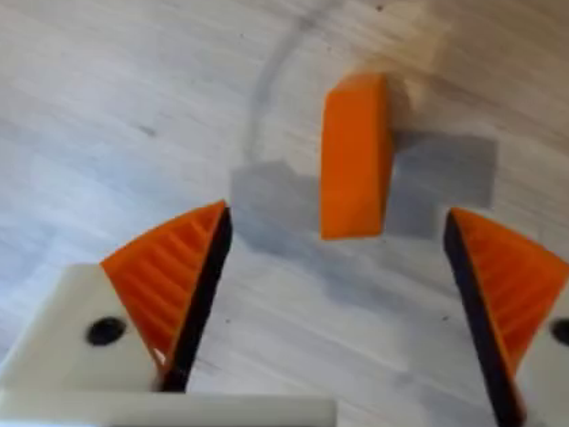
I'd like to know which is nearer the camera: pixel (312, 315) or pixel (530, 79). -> Pixel (530, 79).
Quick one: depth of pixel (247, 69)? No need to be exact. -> About 24 cm.
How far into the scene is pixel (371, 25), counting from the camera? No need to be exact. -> About 22 cm.
